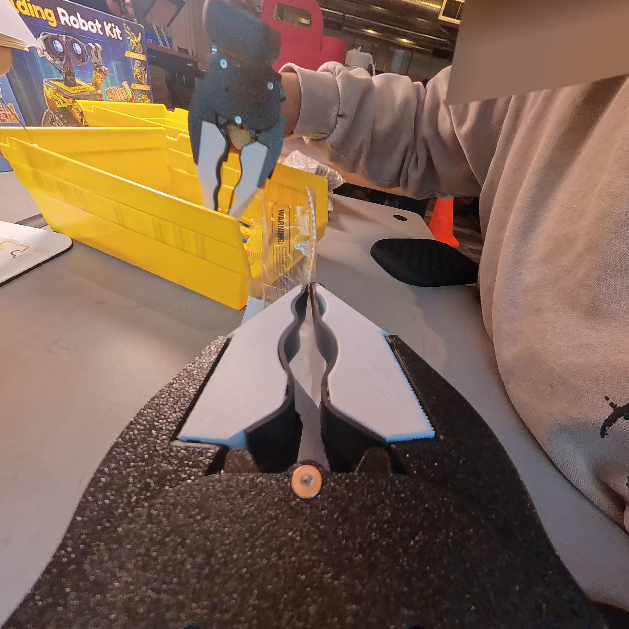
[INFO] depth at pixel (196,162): 10.8 inches
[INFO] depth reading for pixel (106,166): 13.8 inches
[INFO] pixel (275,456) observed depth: 6.8 inches
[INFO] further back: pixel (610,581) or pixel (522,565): Pixel (610,581)
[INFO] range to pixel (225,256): 9.2 inches
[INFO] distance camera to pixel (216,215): 8.1 inches
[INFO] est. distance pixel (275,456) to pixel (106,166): 16.7 inches
